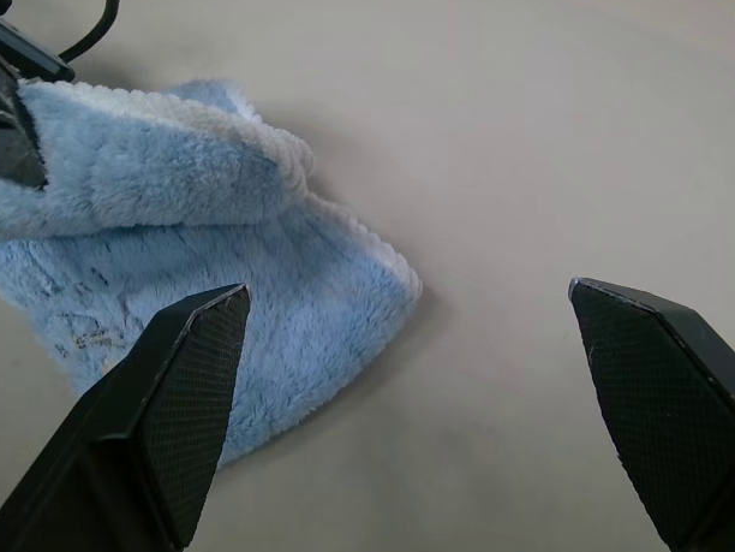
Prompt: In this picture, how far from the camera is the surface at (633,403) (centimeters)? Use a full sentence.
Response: Looking through the camera, the surface at (633,403) is about 7.9 cm away.

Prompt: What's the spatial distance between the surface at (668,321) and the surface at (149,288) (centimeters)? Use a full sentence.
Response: The vector from the surface at (668,321) to the surface at (149,288) has a length of 14.9 cm.

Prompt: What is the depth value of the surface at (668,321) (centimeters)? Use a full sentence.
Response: From the lens, the surface at (668,321) is about 7.3 cm away.

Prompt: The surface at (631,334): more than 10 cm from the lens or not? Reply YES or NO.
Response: NO.

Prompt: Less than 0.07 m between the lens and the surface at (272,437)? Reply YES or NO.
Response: NO.

